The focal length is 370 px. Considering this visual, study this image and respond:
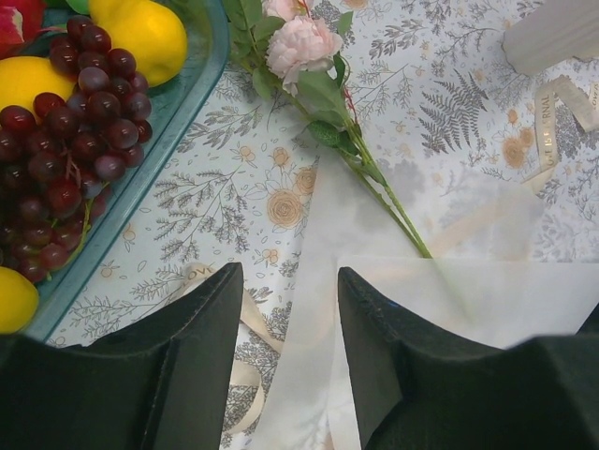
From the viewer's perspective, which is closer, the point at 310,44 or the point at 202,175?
the point at 310,44

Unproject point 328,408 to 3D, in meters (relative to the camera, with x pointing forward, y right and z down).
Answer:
(0.381, 0.037, 0.187)

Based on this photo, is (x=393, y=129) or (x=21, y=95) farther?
(x=393, y=129)

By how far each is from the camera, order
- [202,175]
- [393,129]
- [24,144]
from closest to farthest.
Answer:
1. [24,144]
2. [202,175]
3. [393,129]

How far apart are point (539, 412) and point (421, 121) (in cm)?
48.3

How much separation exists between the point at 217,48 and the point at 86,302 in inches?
9.43

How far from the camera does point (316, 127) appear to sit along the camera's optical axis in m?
0.38

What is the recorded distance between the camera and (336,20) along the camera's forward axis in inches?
17.21

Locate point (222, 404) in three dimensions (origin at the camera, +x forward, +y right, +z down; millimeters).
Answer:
(114, -22, 55)

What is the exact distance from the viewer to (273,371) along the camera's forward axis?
36.5cm

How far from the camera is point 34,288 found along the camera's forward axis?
25.6 cm

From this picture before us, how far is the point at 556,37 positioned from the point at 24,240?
2.099ft

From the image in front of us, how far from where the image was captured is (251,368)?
355 millimetres

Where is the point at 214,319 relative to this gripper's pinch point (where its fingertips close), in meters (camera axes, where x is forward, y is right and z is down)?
(-0.049, -0.020, 0.007)

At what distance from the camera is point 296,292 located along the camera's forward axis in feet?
1.25

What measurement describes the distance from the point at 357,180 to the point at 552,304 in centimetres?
35.5

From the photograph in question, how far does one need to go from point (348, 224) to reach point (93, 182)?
25.8 cm

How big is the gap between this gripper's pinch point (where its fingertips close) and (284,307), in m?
0.23

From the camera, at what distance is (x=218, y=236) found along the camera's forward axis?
0.36 m

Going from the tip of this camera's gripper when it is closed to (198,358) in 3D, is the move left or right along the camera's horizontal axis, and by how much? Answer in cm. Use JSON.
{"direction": "left", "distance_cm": 2.0}

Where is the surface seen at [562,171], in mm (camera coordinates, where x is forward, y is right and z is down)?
(562, 418, -89)

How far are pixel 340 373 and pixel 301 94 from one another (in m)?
0.29

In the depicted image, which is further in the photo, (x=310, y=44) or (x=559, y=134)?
(x=559, y=134)

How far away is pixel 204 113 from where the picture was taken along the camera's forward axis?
0.37 m

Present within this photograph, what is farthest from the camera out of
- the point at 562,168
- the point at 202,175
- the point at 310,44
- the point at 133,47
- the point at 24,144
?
the point at 562,168

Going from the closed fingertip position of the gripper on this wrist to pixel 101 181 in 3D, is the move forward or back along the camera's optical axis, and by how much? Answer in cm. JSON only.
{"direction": "forward", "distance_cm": 10.7}

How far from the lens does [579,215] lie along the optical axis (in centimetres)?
56.6
